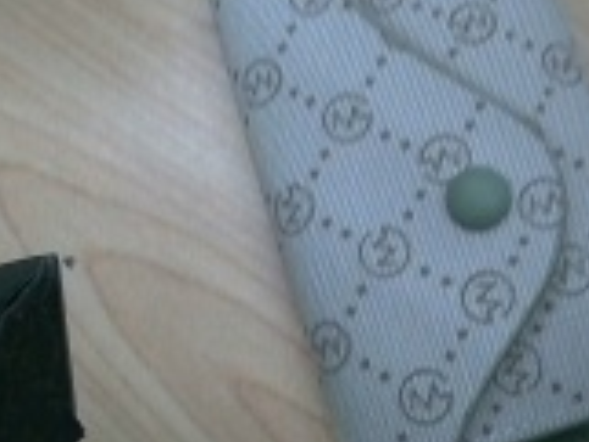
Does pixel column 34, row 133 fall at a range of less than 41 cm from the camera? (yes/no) yes
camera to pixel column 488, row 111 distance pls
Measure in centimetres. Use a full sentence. The distance from the camera to pixel column 488, row 111 is 13.5 cm.
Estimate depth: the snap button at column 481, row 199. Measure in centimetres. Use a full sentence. From where the picture was taken, the snap button at column 481, row 199 is about 12.7 cm away.
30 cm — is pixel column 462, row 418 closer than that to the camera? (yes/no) yes
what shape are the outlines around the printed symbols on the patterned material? round, like circles
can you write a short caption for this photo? A pale patterned item with a flap lies on a light wood-grain surface.
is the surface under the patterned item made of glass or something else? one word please wood-look
